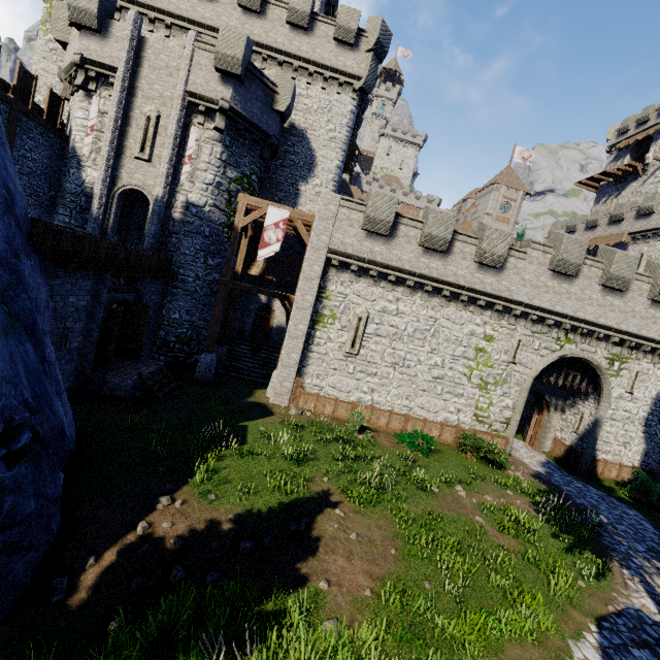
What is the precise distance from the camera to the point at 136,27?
16328 millimetres

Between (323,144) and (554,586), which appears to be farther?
(323,144)

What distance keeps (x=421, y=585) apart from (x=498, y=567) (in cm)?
233

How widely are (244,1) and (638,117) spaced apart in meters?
51.2

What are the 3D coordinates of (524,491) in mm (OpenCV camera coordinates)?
(8597, 7137, 14594)

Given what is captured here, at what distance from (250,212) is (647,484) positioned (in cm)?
2569

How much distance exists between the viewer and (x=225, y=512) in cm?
827

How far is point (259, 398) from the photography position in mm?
16922

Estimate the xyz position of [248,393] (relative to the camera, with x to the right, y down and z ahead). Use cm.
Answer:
(-429, 332, 1725)

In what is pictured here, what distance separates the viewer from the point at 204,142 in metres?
17.6

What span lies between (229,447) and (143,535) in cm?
431

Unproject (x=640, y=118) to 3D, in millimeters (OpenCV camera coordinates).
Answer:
(38865, -26490, 41250)

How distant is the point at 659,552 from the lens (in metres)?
12.3

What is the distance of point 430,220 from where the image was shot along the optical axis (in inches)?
627

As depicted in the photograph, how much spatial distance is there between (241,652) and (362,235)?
15027 mm

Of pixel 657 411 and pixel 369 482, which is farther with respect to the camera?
pixel 657 411

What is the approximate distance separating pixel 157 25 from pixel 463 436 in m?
30.2

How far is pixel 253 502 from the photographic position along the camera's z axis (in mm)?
8859

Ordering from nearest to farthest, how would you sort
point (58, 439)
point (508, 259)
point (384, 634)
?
point (384, 634) < point (58, 439) < point (508, 259)

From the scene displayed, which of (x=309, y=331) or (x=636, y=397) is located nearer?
(x=309, y=331)

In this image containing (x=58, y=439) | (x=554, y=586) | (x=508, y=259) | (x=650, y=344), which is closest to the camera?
(x=58, y=439)

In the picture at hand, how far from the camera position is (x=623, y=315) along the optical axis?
58.5 ft

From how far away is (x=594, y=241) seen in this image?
3700cm
